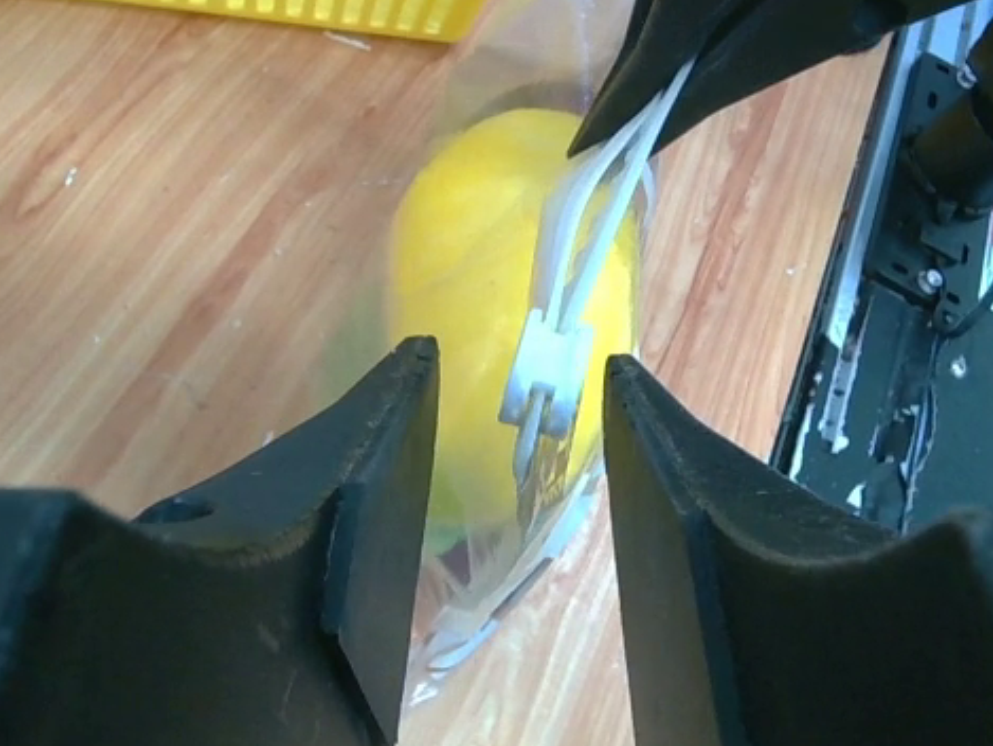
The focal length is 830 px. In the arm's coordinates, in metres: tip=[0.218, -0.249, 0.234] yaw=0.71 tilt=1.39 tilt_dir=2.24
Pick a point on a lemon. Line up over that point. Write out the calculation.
Lemon: pixel (468, 219)
Going straight down, the gripper lands at: (517, 362)
Offset right in the picture ~ -0.005 m
Offset up in the picture ~ 0.049 m
Picture right, in the arm's axes = (cos(yaw), sin(yaw)) = (cos(0.71), sin(0.71)) = (0.758, 0.652)
Picture up, in the arm's axes = (-sin(yaw), cos(yaw)) = (-0.652, 0.758)
Move = offset right * picture right + offset up * picture up = -0.005 * (0.758, 0.652) + 0.049 * (-0.652, 0.758) = (-0.036, 0.034) m
Goal = tip + move = (0.218, -0.249) + (-0.036, 0.034) = (0.182, -0.215) m
Length of the move = sqrt((-0.036)**2 + 0.034**2) = 0.050 m
Lined up to begin with (within 0.02 m)? 0.050 >= 0.02, so no
